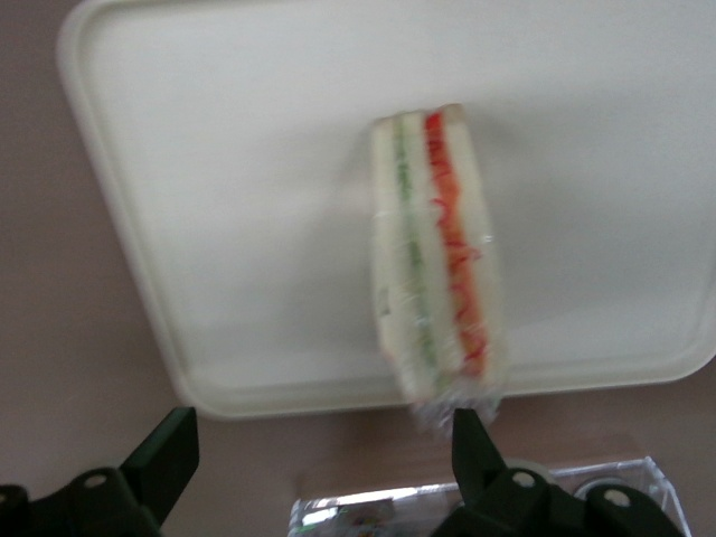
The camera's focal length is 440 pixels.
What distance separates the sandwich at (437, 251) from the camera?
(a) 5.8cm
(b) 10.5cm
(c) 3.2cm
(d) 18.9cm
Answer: d
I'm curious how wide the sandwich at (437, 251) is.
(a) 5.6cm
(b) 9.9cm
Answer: a
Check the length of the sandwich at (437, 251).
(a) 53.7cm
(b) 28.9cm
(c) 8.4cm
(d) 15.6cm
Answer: d
